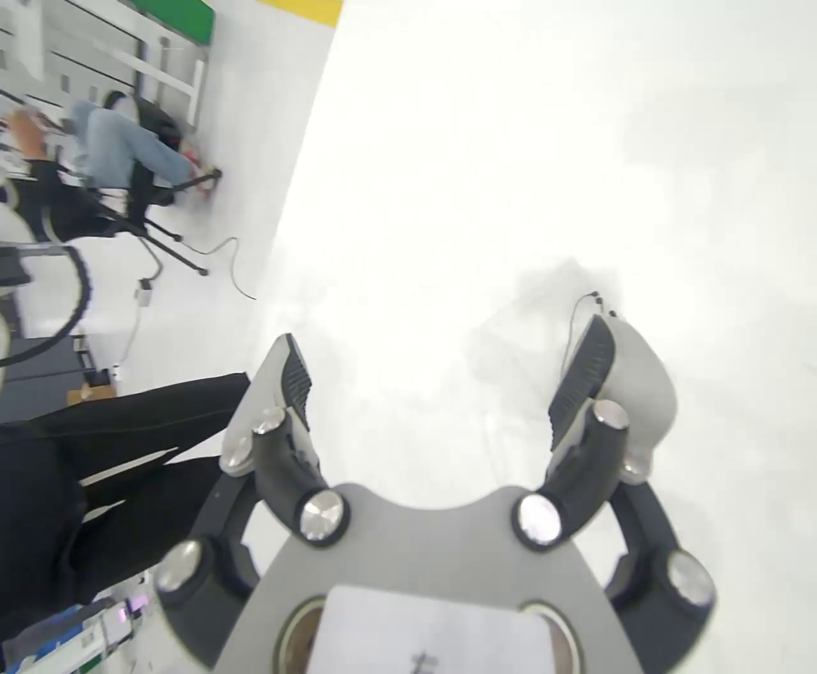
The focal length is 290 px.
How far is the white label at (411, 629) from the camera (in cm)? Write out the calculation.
Real span ≈ 3.6 cm
Edges: (318, 629), (548, 629)
Span in pixels = 548 − 318 = 230 px
Distance from the camera = focal length × real span / span in pixels = 290 × 3.6 / 230 = 4.5 cm
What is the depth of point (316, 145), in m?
0.354
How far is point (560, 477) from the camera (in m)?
0.064
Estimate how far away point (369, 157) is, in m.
0.312
